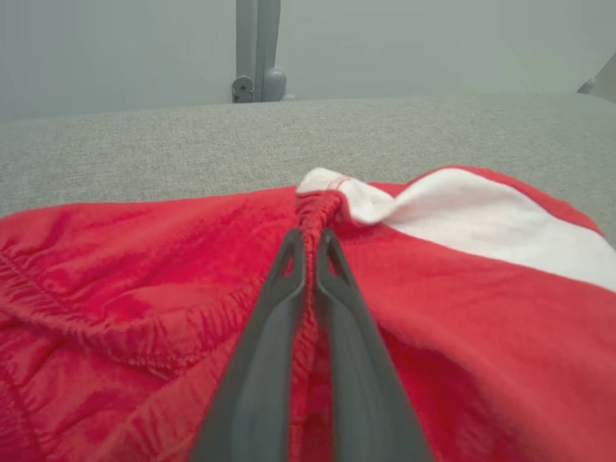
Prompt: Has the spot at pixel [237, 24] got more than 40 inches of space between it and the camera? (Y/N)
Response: N

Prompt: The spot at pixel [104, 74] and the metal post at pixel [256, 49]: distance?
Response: Straight line: 8.1 inches.

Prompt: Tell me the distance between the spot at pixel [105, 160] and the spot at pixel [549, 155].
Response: Approximately 12.7 inches.

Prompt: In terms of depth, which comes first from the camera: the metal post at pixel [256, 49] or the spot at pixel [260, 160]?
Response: The spot at pixel [260, 160] is closer.

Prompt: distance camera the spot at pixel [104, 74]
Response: About 15.4 inches from the camera.

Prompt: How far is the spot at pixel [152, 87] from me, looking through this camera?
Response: It's about 17.0 inches away.

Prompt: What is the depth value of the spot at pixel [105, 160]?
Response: About 6.2 inches from the camera.

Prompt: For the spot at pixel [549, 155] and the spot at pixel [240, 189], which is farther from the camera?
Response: The spot at pixel [549, 155], it's more distant.

